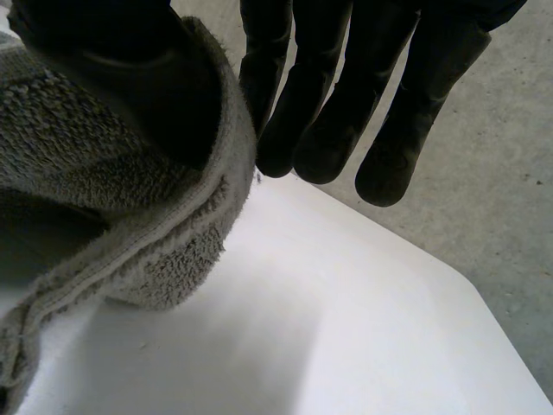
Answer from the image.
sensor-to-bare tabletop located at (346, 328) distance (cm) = 27.2
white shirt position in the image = no white shirt visible
